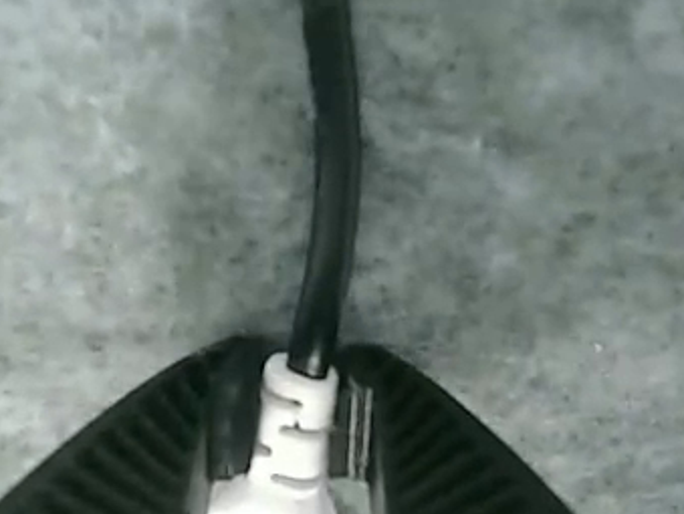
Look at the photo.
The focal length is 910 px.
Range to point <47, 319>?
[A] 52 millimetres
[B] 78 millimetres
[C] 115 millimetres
[C] 115 millimetres
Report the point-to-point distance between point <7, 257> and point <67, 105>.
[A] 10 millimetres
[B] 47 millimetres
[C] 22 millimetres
[C] 22 millimetres
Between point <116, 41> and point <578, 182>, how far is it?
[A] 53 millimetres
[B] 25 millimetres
[A] 53 millimetres
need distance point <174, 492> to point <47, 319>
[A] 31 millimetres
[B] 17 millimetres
[A] 31 millimetres
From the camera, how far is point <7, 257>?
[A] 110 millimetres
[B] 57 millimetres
[A] 110 millimetres
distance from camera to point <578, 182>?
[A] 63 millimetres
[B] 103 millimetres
[B] 103 millimetres
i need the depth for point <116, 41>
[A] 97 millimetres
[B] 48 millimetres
[A] 97 millimetres
